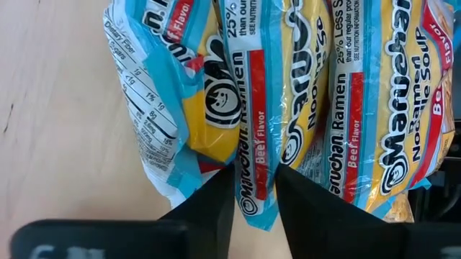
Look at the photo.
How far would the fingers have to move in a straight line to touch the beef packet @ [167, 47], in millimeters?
That's about 66 mm.
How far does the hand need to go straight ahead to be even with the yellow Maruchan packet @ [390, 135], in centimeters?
0.6 cm or so.
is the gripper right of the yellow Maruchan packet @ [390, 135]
no
